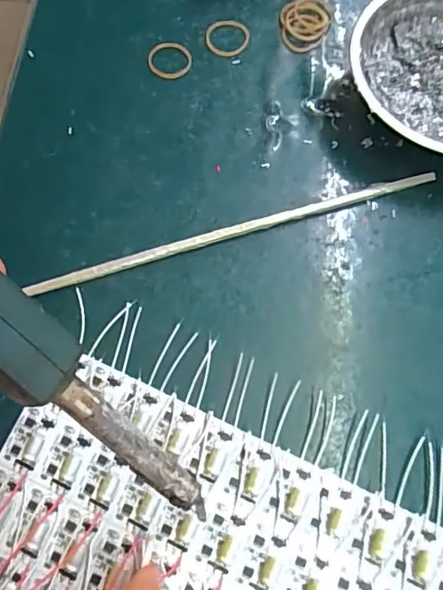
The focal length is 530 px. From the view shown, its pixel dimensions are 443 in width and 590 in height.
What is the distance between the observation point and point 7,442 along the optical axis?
28.4 cm

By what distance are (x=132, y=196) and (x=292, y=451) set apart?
0.177 meters

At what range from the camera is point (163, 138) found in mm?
336

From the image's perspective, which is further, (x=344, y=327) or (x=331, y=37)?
(x=331, y=37)

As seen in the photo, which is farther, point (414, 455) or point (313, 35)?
point (313, 35)

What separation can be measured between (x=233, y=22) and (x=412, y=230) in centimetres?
18.8

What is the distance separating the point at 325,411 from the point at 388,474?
0.044 m

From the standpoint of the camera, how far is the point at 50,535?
0.272m

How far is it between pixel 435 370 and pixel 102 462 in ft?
0.617

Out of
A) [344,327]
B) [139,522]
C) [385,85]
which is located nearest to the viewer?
[139,522]

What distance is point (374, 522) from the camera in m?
0.282

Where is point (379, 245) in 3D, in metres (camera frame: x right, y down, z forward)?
(0.094, -0.031, 0.325)

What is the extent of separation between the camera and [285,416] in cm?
29.3

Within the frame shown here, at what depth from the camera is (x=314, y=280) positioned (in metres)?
0.316

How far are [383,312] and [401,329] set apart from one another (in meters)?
0.013

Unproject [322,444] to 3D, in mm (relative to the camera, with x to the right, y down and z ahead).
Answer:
(53, 78, 290)

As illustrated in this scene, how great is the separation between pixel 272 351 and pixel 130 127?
0.559ft

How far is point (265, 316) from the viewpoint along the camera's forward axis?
30.9cm

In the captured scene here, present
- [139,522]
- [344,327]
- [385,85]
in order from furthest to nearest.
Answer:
[385,85], [344,327], [139,522]

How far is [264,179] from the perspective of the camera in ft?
1.093

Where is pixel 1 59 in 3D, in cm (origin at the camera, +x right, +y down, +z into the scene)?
(-55.4, -59.3, 125.0)

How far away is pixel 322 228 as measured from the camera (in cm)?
32.5

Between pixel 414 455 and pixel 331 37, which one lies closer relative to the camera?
pixel 414 455
